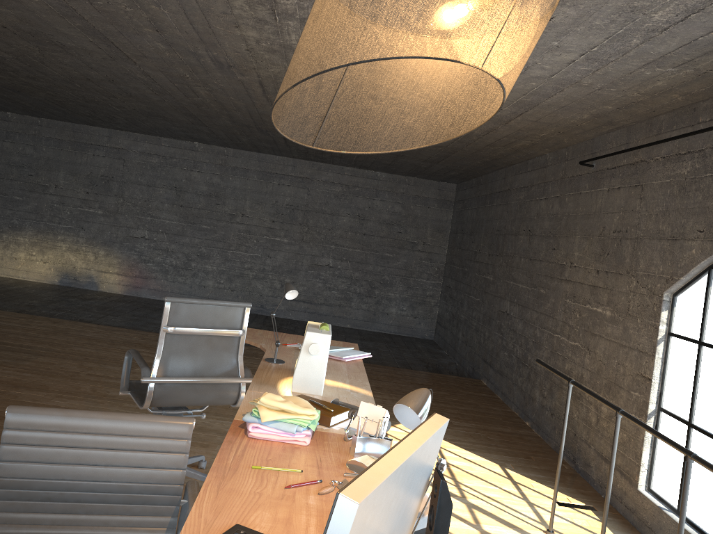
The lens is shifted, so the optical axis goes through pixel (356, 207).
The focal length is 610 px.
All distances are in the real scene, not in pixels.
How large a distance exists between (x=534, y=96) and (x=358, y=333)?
6.28 m

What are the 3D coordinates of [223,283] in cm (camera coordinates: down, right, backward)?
(123, -215, -992)

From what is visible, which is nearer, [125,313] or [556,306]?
[556,306]

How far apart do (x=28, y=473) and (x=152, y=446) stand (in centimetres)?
31

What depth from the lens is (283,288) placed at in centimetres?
997

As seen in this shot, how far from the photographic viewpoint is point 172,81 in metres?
5.34

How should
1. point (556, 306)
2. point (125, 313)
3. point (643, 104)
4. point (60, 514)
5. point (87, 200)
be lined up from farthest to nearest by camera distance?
point (87, 200), point (125, 313), point (556, 306), point (643, 104), point (60, 514)

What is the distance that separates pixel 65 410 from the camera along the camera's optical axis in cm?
165

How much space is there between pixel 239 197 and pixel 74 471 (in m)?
8.47

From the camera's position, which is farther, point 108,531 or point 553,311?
point 553,311

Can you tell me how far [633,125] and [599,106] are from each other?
53 centimetres

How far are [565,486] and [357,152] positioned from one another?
145 inches

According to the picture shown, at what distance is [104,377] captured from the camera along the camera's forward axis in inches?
194

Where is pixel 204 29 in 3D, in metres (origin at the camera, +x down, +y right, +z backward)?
(-1.07, -0.91, -3.68)

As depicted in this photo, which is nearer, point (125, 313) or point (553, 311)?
point (553, 311)

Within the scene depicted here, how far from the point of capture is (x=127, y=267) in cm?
985

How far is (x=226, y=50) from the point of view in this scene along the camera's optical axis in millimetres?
4067

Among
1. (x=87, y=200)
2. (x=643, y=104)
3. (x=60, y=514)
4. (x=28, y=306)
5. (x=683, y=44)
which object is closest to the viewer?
(x=60, y=514)

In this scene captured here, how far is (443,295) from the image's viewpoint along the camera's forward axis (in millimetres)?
9873

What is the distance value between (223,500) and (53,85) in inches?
242

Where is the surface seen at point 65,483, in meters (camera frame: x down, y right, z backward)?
(0.73, -0.77, -1.63)

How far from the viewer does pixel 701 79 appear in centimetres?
321

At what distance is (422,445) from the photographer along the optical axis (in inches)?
39.6
